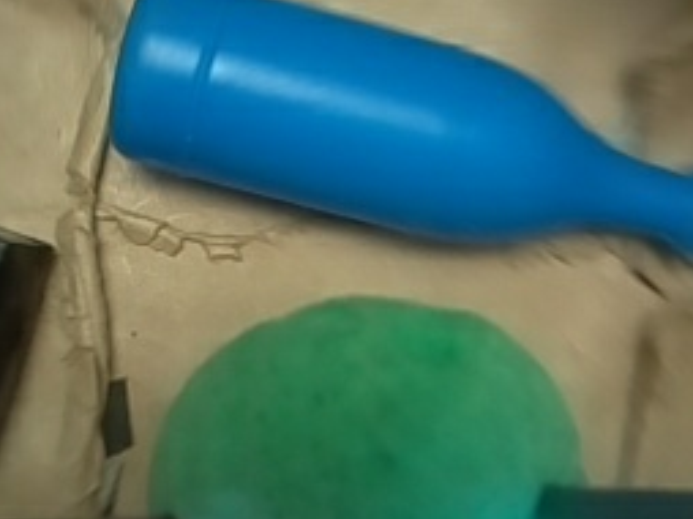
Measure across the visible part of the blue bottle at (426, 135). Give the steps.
Actual size ≈ 3.2 cm
Edges: (402, 230), (450, 48)
Size in pixels = sqrt((450 - 402)^2 + (230 - 48)^2) = 188 px
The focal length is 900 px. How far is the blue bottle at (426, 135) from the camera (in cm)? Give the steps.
Depth = focal length * actual size / size in pixels = 900 * 3.2 / 188 = 15.3 cm
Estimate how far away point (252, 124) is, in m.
0.147
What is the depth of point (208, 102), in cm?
14.6
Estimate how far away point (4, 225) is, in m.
0.169
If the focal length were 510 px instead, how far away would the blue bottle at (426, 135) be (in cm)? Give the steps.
Depth = focal length * actual size / size in pixels = 510 * 3.2 / 188 = 8.7 cm
